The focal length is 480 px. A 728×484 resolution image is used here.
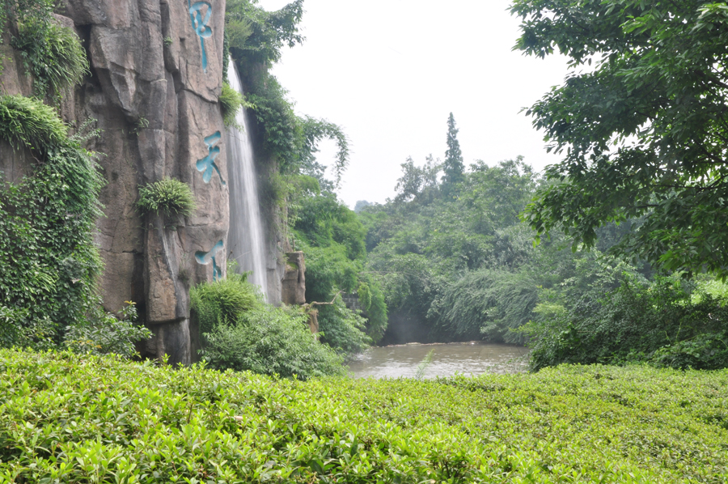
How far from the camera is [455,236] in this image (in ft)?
82.9

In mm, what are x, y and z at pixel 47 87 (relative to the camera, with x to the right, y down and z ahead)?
(-4873, -2371, 7434)

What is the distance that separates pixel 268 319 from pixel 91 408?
744 centimetres

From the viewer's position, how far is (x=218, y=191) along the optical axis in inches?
427

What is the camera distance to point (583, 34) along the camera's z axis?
6.54 metres

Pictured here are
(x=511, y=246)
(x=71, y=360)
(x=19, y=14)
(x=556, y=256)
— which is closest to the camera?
(x=71, y=360)

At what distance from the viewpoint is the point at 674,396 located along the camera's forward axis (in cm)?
514

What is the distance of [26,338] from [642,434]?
22.1ft

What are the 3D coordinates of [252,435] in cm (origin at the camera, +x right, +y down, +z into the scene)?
(-45, 78, 195)

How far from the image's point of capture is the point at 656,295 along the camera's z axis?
897 cm

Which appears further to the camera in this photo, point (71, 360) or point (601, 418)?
point (601, 418)

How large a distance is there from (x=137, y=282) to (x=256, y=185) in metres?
6.28

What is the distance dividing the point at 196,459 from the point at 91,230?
295 inches

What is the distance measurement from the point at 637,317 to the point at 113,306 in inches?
379

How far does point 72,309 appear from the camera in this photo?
6.90 m

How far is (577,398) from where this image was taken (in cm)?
487

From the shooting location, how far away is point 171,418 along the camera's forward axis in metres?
2.15

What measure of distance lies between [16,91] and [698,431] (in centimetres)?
906

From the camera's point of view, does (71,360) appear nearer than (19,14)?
Yes

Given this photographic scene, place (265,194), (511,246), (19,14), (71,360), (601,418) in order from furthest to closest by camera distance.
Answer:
(511,246) > (265,194) > (19,14) > (601,418) > (71,360)

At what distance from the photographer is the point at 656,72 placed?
496cm

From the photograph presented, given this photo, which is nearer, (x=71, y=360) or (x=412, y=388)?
(x=71, y=360)

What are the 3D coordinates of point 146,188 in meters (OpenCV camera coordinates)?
(-4.07, -0.99, 9.02)
